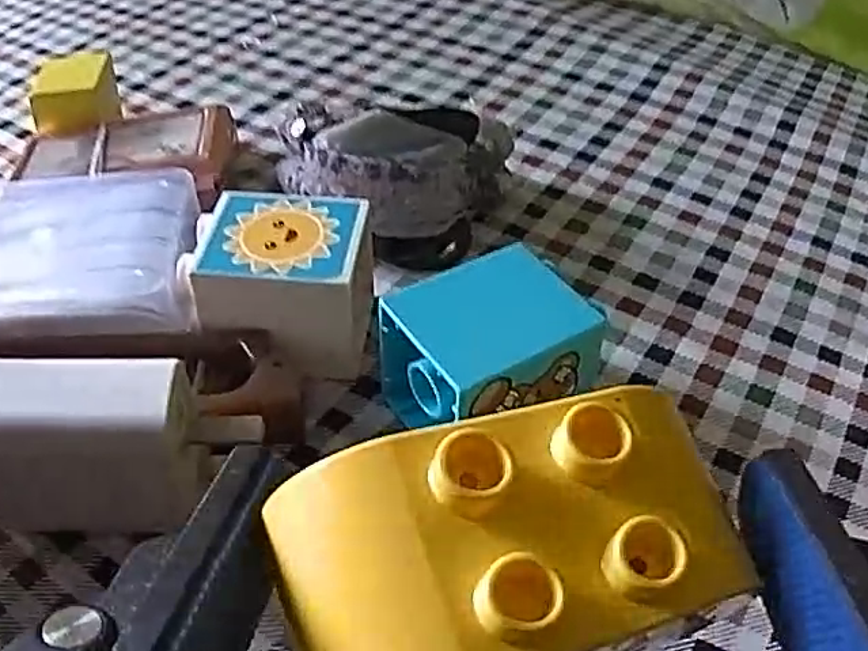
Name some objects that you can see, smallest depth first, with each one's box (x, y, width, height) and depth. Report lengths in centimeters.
blue toy brick: [376, 245, 230, 182], 17.0 cm
white toy block: [189, 190, 185, 191], 17.9 cm
brown plastic toy: [12, 105, 227, 103], 23.6 cm
small yellow block: [29, 50, 93, 85], 24.4 cm

